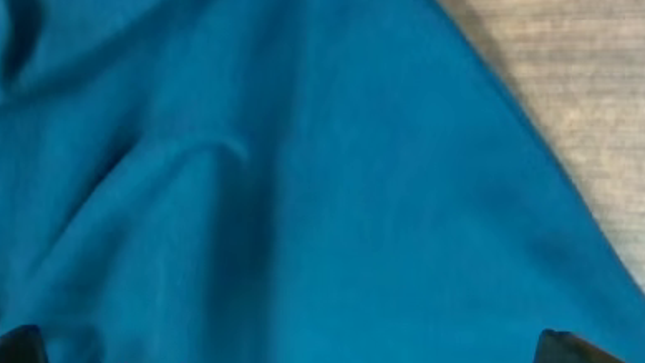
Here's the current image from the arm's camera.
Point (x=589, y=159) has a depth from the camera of 0.18 m.
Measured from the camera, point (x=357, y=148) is 0.20 m away.
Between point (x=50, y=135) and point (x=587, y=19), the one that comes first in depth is point (x=587, y=19).
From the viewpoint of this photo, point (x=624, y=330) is 0.19 m away.
